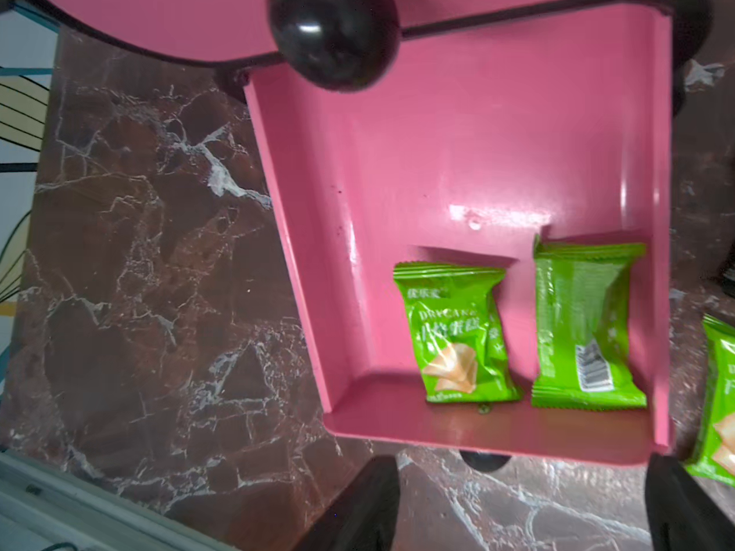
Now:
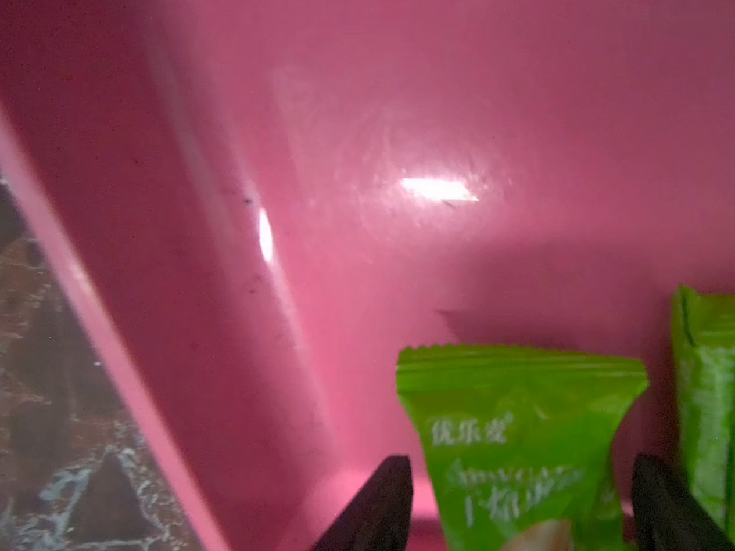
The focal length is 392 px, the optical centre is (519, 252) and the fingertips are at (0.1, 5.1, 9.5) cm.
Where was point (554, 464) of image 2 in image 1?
[461, 310]
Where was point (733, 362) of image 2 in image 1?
[550, 266]
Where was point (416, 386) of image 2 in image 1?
[402, 276]
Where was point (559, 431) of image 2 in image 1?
[464, 295]
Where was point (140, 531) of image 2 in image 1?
[262, 393]
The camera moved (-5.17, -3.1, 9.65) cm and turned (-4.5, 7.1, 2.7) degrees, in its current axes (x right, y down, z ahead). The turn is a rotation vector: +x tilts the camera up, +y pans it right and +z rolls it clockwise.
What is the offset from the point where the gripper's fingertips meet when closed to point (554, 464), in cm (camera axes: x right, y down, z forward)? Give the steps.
Same point in image 1: (461, 310)
Lens distortion: small
Without the rotation = (461, 310) rotated by (4.5, -7.1, -2.7) degrees = (413, 284)
Parallax in y = 284 - 464 = -180 px
Pixels from centre = 284 - 252 = 32 px
Depth = (focal length × move down - pixels from centre × move ahead) / parallax = (392 × (-3.1) - 32 × 9.65) / (-180) = (-1215.2 - 308.8) / (-180) = -1524 / (-180) = 8.5 cm
Right of the camera ≈ 0.7 cm
Down from the camera ≈ 4.3 cm
Offset = (right, down, depth) - fingertips = (0.7, 4.3, 8.5) - (0.1, 5.1, 9.5) = (0.6, -0.8, -1.0) cm
Would closing now pinch that exact spot? maybe
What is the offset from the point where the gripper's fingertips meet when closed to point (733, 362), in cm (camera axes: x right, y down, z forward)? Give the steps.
Same point in image 1: (550, 266)
Lens distortion: small
Without the rotation = (550, 266) rotated by (4.5, -7.1, -2.7) degrees = (501, 235)
Parallax in x = 501 - 733 = -232 px
Pixels from centre = 501 - 519 = -18 px
Depth = (focal length × move right - pixels from centre × move ahead) / parallax = (392 × (-5.17) - (-18) × 9.65) / (-232) = (-2026.64 - (-173.7)) / (-232) = -1852.94 / (-232) = 8.0 cm
Right of the camera ≈ 4.4 cm
Down from the camera ≈ 2.1 cm
Offset = (right, down, depth) - fingertips = (4.4, 2.1, 8.0) - (0.1, 5.1, 9.5) = (4.3, -3.0, -1.5) cm
Would closing now pinch that exact spot? no
